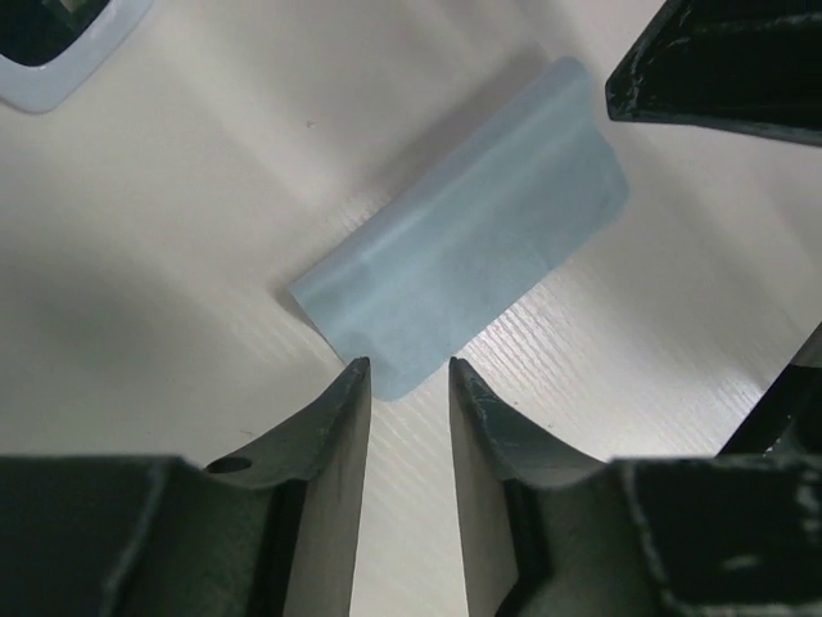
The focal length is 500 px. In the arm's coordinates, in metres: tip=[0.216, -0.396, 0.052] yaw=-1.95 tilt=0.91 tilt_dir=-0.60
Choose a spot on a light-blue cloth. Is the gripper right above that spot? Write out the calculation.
Light-blue cloth: pixel (420, 279)
Spot straight below the gripper: (381, 359)
Offset right in the image ≈ 0.015 m
Offset up in the image ≈ 0.030 m
Image right, in the arm's axes = (cos(yaw), sin(yaw)) = (cos(-1.95), sin(-1.95)) = (-0.370, -0.929)
Image up, in the arm's axes = (-sin(yaw), cos(yaw)) = (0.929, -0.370)
Move = offset right · image right + offset up · image up = 0.015 · (-0.370, -0.929) + 0.030 · (0.929, -0.370) = (0.022, -0.025) m
Target = tip + move = (0.216, -0.396) + (0.022, -0.025) = (0.238, -0.421) m
Length of the move = √(0.022² + (-0.025)²) = 0.033 m
Lined up (within 0.02 m)? 0.033 ≥ 0.02, so no
